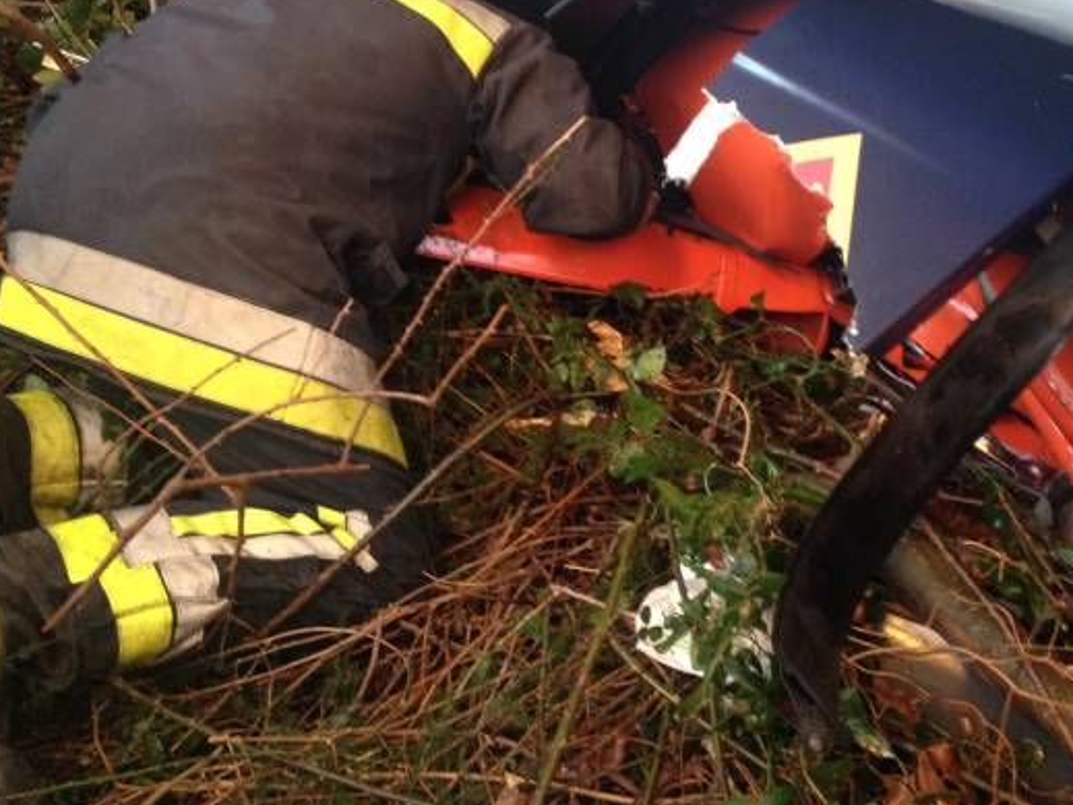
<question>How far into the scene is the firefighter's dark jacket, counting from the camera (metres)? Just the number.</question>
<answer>2.21</answer>
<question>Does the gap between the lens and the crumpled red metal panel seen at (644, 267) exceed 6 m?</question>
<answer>Nope</answer>
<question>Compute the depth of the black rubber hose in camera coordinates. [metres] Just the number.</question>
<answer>1.89</answer>
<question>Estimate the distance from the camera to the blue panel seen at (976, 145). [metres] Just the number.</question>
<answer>2.11</answer>
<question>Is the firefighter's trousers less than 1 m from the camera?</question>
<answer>Nope</answer>
